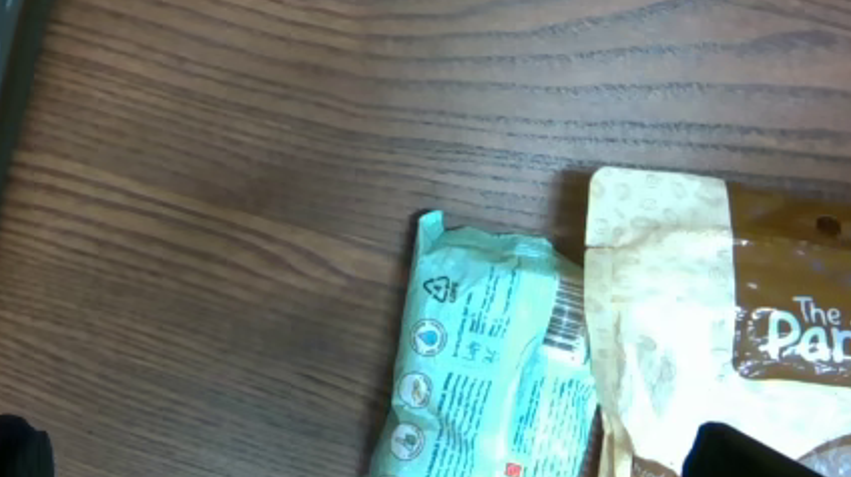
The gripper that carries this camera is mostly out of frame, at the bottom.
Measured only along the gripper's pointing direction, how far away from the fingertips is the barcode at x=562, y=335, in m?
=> 0.116 m
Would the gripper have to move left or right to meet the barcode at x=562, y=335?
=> Right
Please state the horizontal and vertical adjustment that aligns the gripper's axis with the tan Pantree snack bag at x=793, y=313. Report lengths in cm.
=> Right 13.1 cm; down 3.7 cm
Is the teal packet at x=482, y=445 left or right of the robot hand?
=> Right
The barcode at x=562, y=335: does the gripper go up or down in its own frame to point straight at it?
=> Down
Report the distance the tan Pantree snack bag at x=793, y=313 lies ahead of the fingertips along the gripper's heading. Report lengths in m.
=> 0.091 m
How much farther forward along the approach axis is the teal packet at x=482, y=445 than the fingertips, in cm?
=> 9.8 cm
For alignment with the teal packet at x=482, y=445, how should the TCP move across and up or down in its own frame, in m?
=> Right 0.044 m; down 0.096 m
